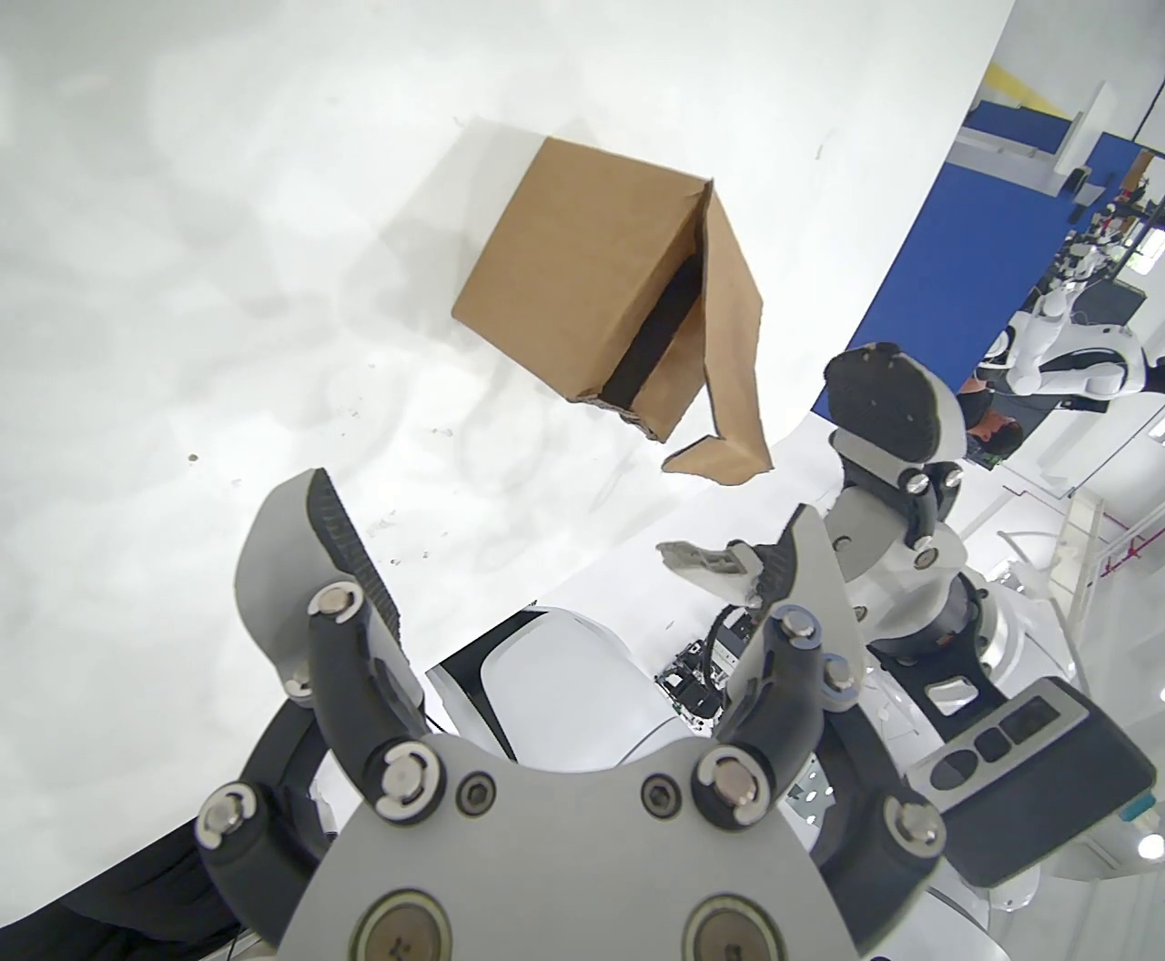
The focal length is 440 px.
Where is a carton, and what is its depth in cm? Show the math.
Pixel: (584, 271)
Edge pixels: (585, 403), (724, 209)
Span in the image = √((724 − 585)² + (403 − 209)²) = 239 px
Actual span ≈ 8.1 cm
Depth = focal length × actual span / span in the image = 440 × 8.1 / 239 = 14.9 cm
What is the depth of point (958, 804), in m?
0.124
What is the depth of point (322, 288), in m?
0.151
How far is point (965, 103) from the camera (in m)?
0.378
